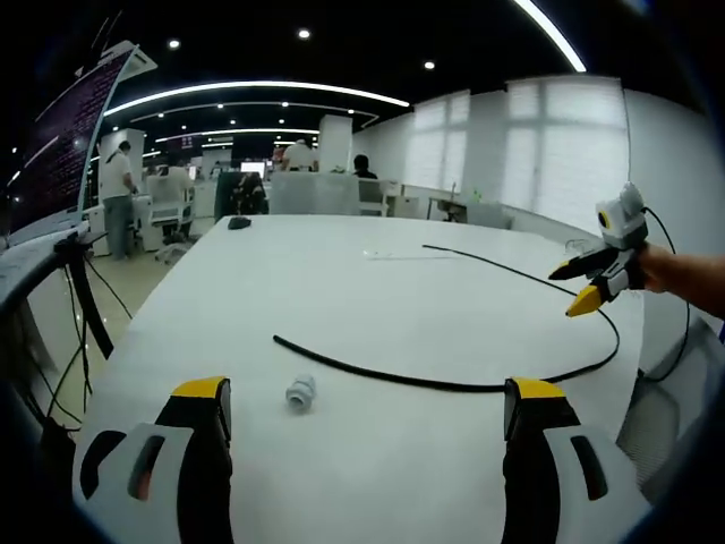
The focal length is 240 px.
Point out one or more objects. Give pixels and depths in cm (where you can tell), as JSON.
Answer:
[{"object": "cable", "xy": [397, 380]}, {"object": "gland", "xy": [300, 392], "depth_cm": 18.6}]

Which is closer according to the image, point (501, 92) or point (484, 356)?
point (484, 356)

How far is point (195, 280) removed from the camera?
371mm

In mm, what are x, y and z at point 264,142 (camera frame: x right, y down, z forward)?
(-1625, -2102, 3148)

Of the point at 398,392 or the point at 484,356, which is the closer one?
the point at 398,392

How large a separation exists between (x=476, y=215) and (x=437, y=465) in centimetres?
177.7

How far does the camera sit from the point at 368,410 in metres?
0.191

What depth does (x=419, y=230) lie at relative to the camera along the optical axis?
100.8cm

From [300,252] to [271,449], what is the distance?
1.583 feet

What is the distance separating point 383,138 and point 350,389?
6.077 meters

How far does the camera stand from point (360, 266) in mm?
522

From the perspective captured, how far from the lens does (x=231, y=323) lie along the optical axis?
0.917 feet

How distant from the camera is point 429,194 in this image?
12.843 feet

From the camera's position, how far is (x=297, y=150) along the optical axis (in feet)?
9.208

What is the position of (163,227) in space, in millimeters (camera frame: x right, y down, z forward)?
(-2750, -642, 2338)

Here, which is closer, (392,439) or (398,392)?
(392,439)

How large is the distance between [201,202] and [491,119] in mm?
5674

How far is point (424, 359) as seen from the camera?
26.4 cm
